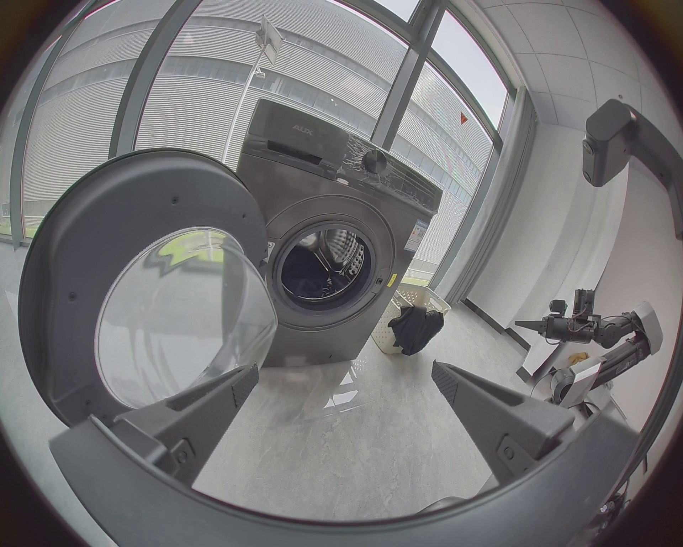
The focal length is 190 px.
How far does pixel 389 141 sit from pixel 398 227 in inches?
32.24

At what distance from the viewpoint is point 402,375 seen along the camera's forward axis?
872 millimetres

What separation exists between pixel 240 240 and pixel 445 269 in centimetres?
226.0

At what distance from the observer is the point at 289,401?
0.580m

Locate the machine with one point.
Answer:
(334,236)

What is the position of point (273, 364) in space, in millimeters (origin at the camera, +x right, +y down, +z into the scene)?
(-269, 358, 656)

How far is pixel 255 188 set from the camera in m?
0.353

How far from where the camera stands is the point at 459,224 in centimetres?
189.7

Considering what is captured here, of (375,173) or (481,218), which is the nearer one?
(375,173)

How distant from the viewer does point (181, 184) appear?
0.448ft

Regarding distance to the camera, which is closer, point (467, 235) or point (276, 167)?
point (276, 167)

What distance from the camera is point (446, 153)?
52.09 inches

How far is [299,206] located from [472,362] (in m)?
1.566

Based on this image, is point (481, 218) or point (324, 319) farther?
point (481, 218)

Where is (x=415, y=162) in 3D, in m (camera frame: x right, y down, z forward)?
(0.582, -0.866, 1.257)

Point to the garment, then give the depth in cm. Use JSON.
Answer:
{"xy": [416, 329], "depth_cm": 82.9}

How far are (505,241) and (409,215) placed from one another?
2316mm

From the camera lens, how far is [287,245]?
1.470ft

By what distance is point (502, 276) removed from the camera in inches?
73.73
